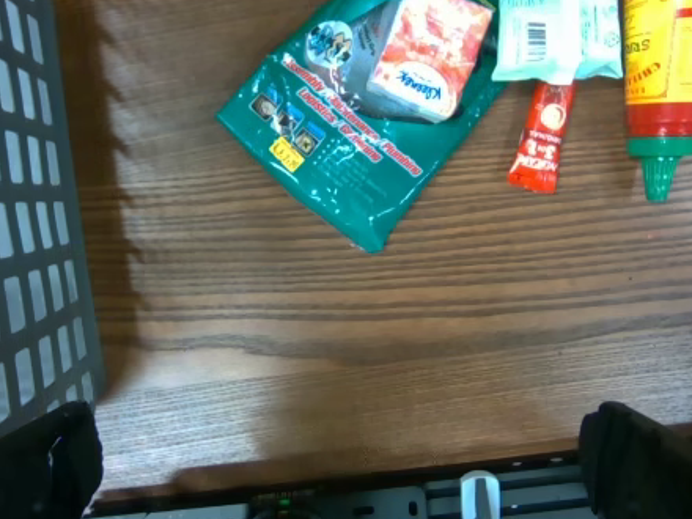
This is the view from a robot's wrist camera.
An arrow drawn on the photo from the green lid to the green package points which way horizontally, left or right? Answer in JSON.
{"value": "left"}

To slide the green package until it touches the green lid, which way, left or right, must the green package be pushed as seen in the image? Answer in JSON.
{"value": "right"}

